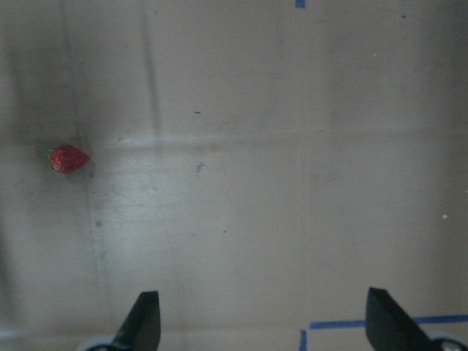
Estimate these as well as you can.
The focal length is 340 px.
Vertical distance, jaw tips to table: 235 millimeters.
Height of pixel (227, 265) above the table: 0 millimeters.
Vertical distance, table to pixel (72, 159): 16 millimeters.
